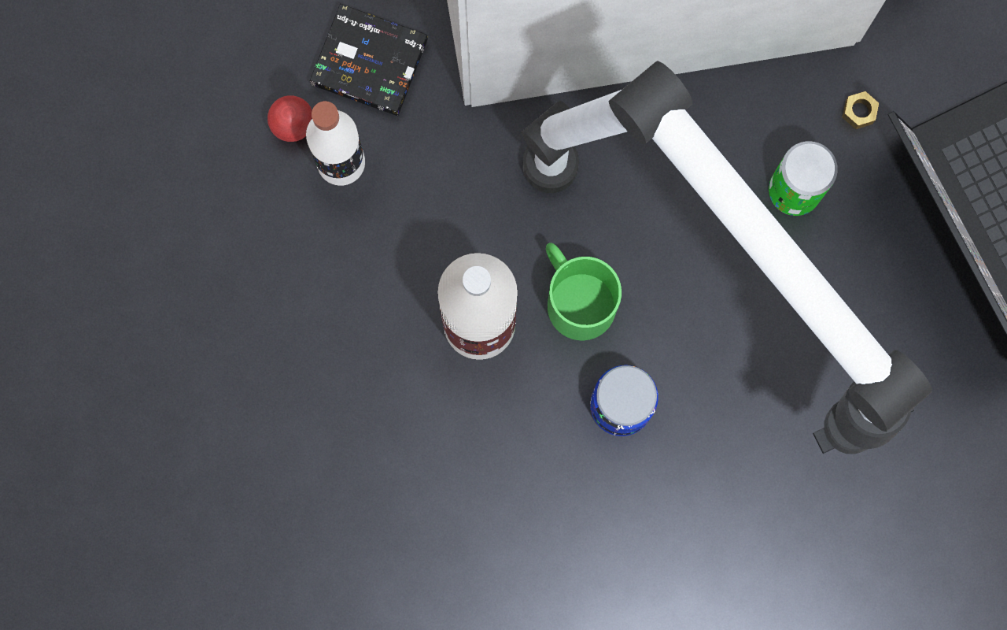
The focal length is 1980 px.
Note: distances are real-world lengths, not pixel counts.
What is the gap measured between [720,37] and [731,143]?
0.17m

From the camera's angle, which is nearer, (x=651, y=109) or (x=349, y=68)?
(x=651, y=109)

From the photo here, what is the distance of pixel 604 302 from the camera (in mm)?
2426

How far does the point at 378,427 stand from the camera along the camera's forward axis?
2405 mm

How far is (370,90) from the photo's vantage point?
2.45 metres

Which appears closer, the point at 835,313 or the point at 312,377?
the point at 835,313

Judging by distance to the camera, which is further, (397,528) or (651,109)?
(397,528)

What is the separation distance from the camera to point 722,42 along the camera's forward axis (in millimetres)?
2369

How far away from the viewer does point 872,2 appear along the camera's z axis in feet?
7.57

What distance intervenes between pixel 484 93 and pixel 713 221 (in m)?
0.32

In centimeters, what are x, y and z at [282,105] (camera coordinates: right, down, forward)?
(-26.9, -25.5, 241.2)

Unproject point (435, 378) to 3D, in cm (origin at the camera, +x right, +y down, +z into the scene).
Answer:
(-8.3, 7.7, 241.5)

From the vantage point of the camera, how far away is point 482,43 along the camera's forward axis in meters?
2.21

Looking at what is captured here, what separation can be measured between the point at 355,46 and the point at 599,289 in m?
0.43

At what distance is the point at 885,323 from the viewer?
2427 millimetres

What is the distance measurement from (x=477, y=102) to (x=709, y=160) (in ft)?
2.27

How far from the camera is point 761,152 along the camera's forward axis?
2.46 metres
